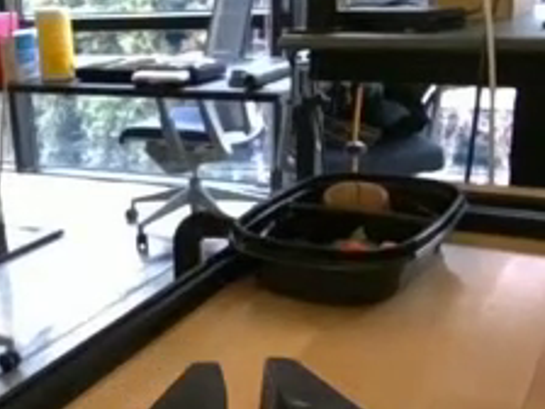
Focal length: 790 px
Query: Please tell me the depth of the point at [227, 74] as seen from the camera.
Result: 82 inches or so.
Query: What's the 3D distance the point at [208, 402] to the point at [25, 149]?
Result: About 145 inches.
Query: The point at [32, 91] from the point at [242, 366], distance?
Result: approx 71 inches
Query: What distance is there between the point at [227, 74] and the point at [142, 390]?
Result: Around 66 inches.
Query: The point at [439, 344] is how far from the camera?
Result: I'd say 21 inches.
